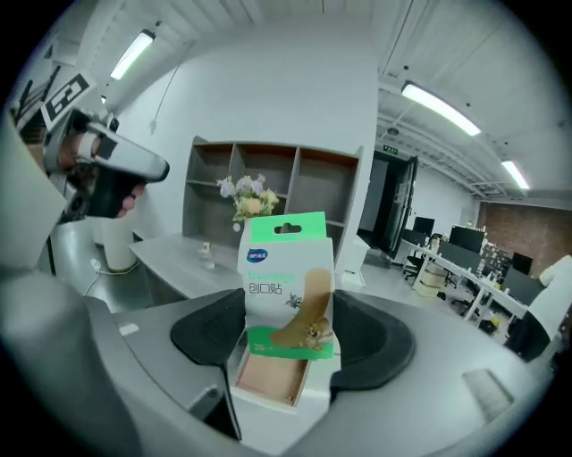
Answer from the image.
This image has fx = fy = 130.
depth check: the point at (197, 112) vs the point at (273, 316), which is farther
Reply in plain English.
The point at (197, 112), it's more distant.
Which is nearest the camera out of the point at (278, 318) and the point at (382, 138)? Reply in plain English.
The point at (278, 318), I think.
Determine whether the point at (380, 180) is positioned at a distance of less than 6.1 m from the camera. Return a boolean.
true
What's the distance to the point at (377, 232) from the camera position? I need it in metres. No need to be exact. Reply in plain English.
Somewhere near 3.2 m.
